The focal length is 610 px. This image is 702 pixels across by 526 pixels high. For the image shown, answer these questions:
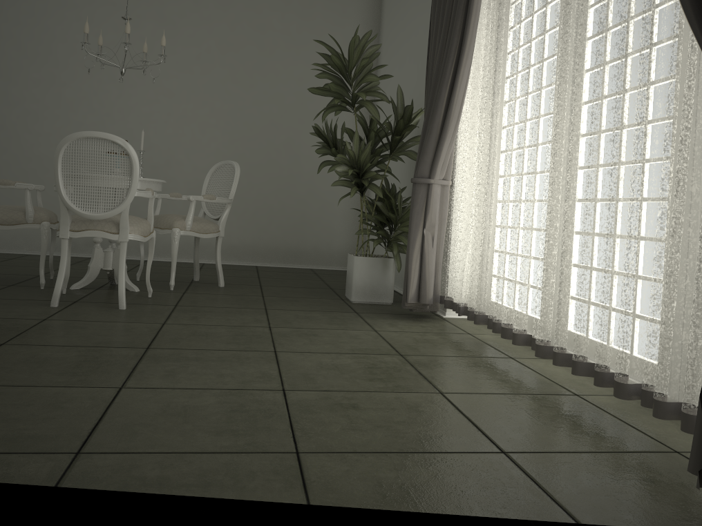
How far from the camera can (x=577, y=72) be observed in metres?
2.51

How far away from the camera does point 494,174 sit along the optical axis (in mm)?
3431

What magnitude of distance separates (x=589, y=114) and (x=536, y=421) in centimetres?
127

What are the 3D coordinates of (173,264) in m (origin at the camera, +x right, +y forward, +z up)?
(-1.35, 4.67, -0.01)

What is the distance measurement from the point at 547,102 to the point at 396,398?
1580 millimetres

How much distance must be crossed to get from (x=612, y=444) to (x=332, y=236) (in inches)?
209

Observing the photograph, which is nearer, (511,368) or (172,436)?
(172,436)

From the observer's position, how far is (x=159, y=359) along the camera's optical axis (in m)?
2.67

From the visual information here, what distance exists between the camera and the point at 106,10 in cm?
648

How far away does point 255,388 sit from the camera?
2341 millimetres

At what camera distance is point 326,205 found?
7.11 metres

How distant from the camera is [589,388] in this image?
2.68 metres

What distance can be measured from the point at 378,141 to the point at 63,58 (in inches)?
152

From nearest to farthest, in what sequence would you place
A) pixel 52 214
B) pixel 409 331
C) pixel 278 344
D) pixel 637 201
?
pixel 637 201 < pixel 278 344 < pixel 409 331 < pixel 52 214

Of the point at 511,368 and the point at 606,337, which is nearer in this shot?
the point at 606,337

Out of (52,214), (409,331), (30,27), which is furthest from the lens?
(30,27)

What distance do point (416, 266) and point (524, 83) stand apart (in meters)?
1.45

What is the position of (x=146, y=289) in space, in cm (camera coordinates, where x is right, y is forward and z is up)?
(-154, 463, -20)

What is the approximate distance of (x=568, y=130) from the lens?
2655 mm

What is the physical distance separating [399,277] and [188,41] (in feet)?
11.9

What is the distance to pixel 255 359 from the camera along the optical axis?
278cm

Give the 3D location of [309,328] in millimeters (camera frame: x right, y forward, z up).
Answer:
(-240, 3556, -376)
